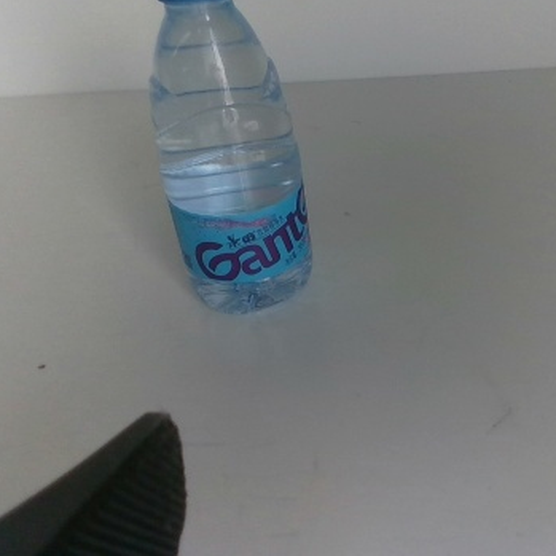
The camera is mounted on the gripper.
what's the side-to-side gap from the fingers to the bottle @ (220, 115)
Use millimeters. Left 69 mm.
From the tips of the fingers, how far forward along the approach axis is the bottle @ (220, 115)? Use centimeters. ~21.6 cm.
